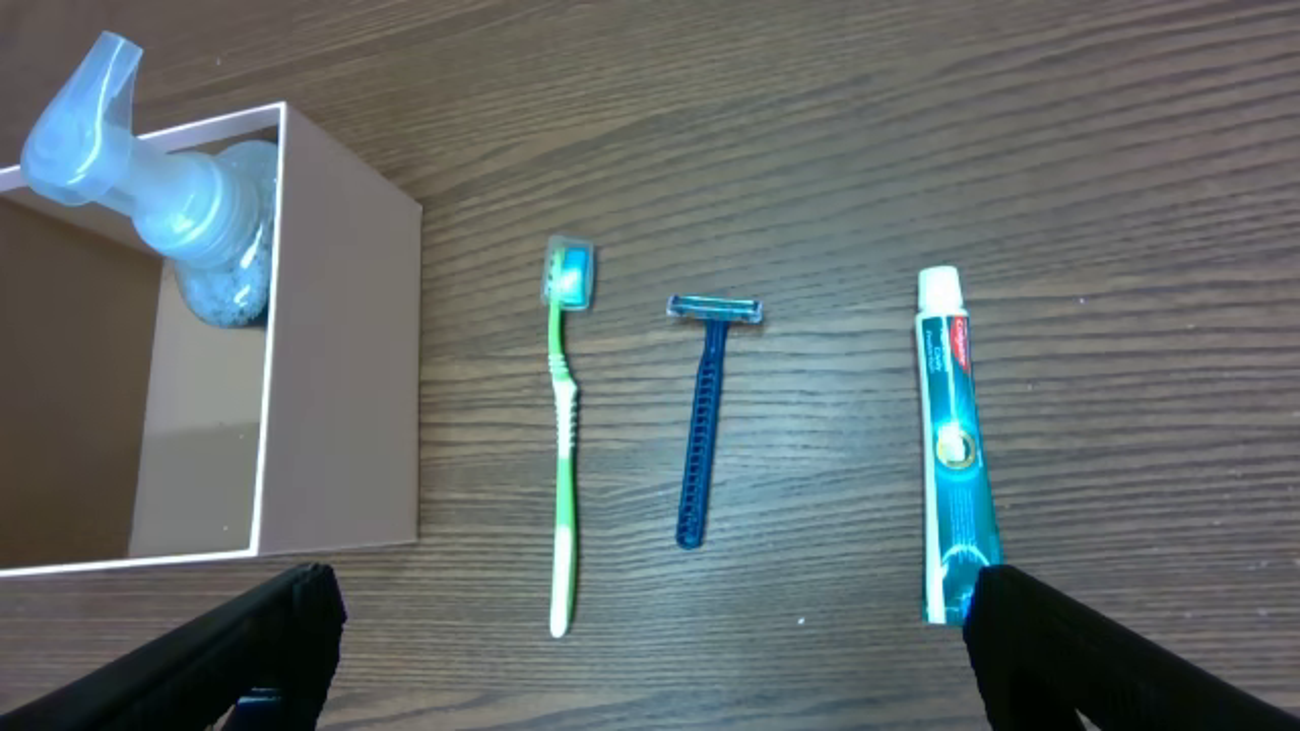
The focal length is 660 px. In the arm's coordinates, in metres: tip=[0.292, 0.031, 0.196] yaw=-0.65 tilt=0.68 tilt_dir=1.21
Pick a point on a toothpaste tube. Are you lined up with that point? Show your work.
Toothpaste tube: at (963, 547)
Where the gripper would land if lowered straight down: (747, 540)
Offset right in the picture ~ 0.086 m
Offset up in the picture ~ 0.000 m
Picture right, in the arm's axes = (cos(yaw), sin(yaw)) = (cos(-0.65), sin(-0.65)) = (0.796, -0.605)
Picture up, in the arm's axes = (-sin(yaw), cos(yaw)) = (0.605, 0.796)
Move = offset right * picture right + offset up * picture up = 0.086 * (0.796, -0.605) + 0.000 * (0.605, 0.796) = (0.068, -0.052) m
Goal = tip + move = (0.292, 0.031) + (0.068, -0.052) = (0.360, -0.021) m
Distance to move = sqrt(0.068**2 + (-0.052)**2) = 0.086 m
Lined up (within 0.02 m)? 0.086 >= 0.02, so no
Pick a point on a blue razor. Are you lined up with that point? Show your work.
Blue razor: at (720, 311)
Where the gripper would land if lowered straight down: (747, 540)
Offset right in the picture ~ -0.009 m
Offset up in the picture ~ 0.101 m
Picture right, in the arm's axes = (cos(yaw), sin(yaw)) = (cos(-0.65), sin(-0.65)) = (0.796, -0.605)
Picture up, in the arm's axes = (-sin(yaw), cos(yaw)) = (0.605, 0.796)
Move = offset right * picture right + offset up * picture up = -0.009 * (0.796, -0.605) + 0.101 * (0.605, 0.796) = (0.054, 0.086) m
Goal = tip + move = (0.292, 0.031) + (0.054, 0.086) = (0.346, 0.117) m
Distance to move = sqrt(0.054**2 + 0.086**2) = 0.102 m
Lined up (within 0.02 m)? 0.102 >= 0.02, so no
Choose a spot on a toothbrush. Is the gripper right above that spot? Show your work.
Toothbrush: at (571, 262)
Where the gripper would land if lowered straight down: (747, 540)
Offset right in the picture ~ -0.083 m
Offset up in the picture ~ 0.133 m
Picture right, in the arm's axes = (cos(yaw), sin(yaw)) = (cos(-0.65), sin(-0.65)) = (0.796, -0.605)
Picture up, in the arm's axes = (-sin(yaw), cos(yaw)) = (0.605, 0.796)
Move = offset right * picture right + offset up * picture up = -0.083 * (0.796, -0.605) + 0.133 * (0.605, 0.796) = (0.014, 0.156) m
Goal = tip + move = (0.292, 0.031) + (0.014, 0.156) = (0.306, 0.187) m
Distance to move = sqrt(0.014**2 + 0.156**2) = 0.157 m
Lined up (within 0.02 m)? 0.157 >= 0.02, so no
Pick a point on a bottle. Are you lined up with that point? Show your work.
Bottle: at (196, 200)
Where the gripper would land if lowered straight down: (747, 540)
Offset right in the picture ~ -0.191 m
Offset up in the picture ~ 0.122 m
Picture right, in the arm's axes = (cos(yaw), sin(yaw)) = (cos(-0.65), sin(-0.65)) = (0.796, -0.605)
Picture up, in the arm's axes = (-sin(yaw), cos(yaw)) = (0.605, 0.796)
Move = offset right * picture right + offset up * picture up = -0.191 * (0.796, -0.605) + 0.122 * (0.605, 0.796) = (-0.078, 0.213) m
Goal = tip + move = (0.292, 0.031) + (-0.078, 0.213) = (0.214, 0.244) m
Distance to move = sqrt((-0.078)**2 + 0.213**2) = 0.227 m
Lined up (within 0.02 m)? 0.227 >= 0.02, so no
